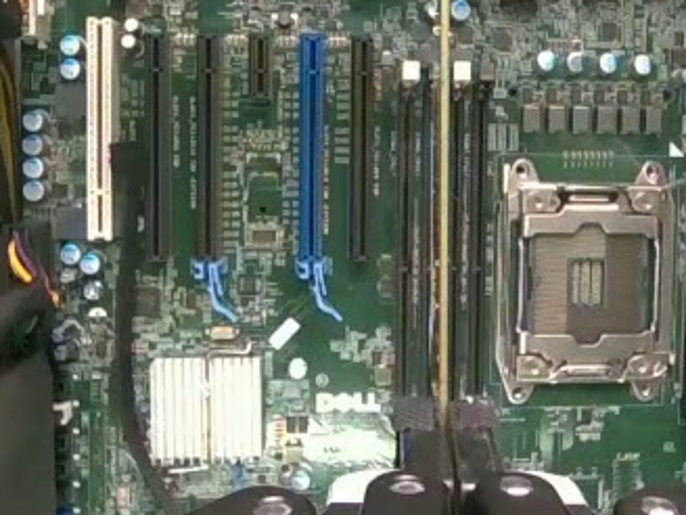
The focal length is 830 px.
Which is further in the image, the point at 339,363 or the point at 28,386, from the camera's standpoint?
the point at 339,363

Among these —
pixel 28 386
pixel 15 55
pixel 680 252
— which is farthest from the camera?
pixel 680 252

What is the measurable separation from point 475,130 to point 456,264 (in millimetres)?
56

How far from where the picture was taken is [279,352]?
34.8 cm

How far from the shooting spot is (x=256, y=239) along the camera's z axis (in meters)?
0.340

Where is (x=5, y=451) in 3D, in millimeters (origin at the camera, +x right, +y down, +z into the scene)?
(-110, 62, 282)

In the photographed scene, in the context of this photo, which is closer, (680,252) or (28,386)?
(28,386)

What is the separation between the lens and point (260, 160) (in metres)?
0.337

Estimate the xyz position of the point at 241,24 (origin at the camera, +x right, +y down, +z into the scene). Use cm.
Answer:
(-4.1, -9.5, 32.9)

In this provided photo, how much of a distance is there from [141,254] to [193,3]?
10.3cm

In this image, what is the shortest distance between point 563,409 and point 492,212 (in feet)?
0.296

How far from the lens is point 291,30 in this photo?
330 millimetres

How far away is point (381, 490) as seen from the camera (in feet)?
0.370

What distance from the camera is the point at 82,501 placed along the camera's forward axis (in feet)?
1.168

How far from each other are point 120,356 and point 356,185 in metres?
0.116

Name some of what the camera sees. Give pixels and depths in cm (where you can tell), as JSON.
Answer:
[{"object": "ram", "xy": [444, 187]}, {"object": "open processor socket", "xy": [584, 279], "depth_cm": 34.4}]

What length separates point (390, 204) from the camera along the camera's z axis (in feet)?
1.117

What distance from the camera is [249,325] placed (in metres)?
0.346
